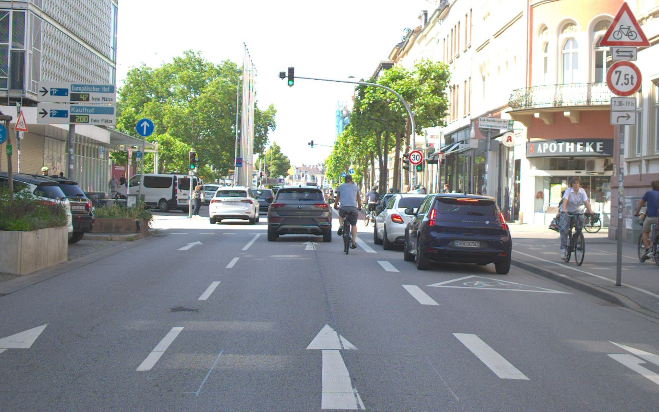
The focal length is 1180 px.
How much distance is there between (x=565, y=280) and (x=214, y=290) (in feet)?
24.8

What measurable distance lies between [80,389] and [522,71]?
50069 millimetres

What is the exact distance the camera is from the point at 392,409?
8.21 metres

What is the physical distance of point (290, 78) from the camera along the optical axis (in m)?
51.7

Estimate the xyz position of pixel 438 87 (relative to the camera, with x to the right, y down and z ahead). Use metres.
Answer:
(5.19, -5.32, 54.86)

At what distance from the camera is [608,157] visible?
163 feet

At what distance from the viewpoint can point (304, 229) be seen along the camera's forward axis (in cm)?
3147

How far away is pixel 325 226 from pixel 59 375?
22.0 m

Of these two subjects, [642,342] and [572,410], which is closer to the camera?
[572,410]

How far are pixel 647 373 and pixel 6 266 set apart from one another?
12132mm

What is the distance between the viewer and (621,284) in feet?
64.3

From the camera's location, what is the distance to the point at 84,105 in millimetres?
32124

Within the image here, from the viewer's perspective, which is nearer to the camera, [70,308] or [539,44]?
[70,308]

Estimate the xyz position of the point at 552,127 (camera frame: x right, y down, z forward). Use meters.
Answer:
(9.74, -3.19, 50.81)

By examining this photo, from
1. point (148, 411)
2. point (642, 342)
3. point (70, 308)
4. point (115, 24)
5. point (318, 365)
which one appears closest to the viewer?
point (148, 411)

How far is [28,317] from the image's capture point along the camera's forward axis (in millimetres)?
13622

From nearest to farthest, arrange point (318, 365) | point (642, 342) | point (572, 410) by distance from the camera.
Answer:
point (572, 410)
point (318, 365)
point (642, 342)

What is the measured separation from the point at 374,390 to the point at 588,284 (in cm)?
1175

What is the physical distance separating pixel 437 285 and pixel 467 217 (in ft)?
11.6

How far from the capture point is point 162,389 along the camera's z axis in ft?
29.1

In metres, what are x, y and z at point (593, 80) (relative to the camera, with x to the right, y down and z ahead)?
(11.13, -5.02, 49.20)

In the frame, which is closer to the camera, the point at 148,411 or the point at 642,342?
the point at 148,411

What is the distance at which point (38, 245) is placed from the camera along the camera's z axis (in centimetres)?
1986
